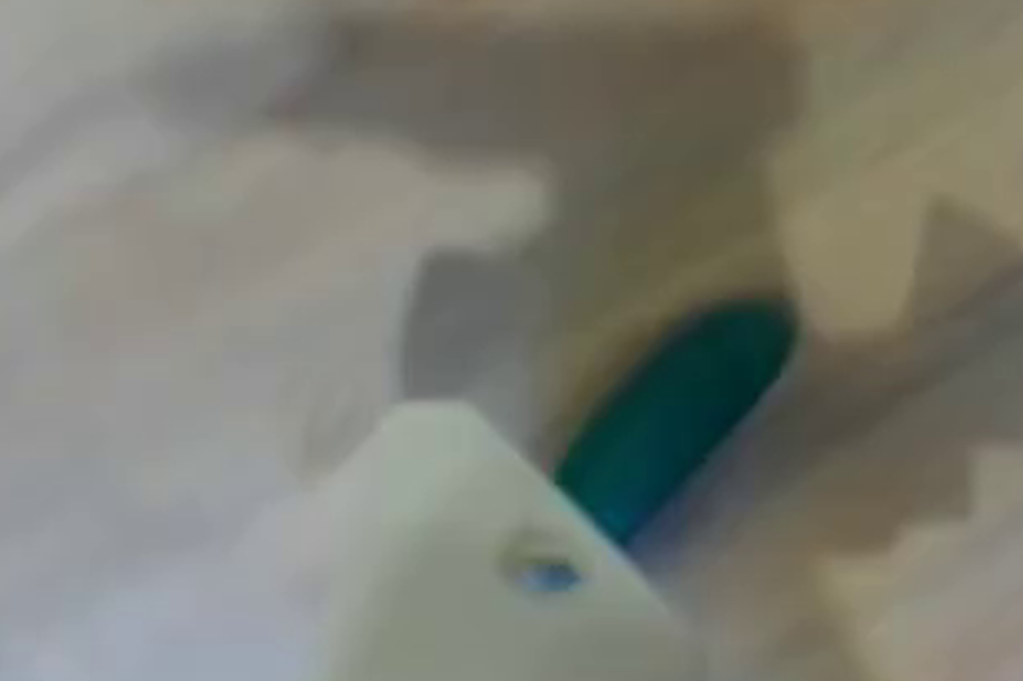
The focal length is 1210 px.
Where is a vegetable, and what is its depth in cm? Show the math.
Location: (672, 410)
Edge pixels: (639, 360), (723, 444)
Span in the image = √((723 − 639)² + (444 − 360)²) = 119 px
Actual span ≈ 3.2 cm
Distance from the camera = focal length × actual span / span in the image = 1210 × 3.2 / 119 = 32.5 cm
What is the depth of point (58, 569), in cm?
31.8
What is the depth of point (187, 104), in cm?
31.6
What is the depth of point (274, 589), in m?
0.328
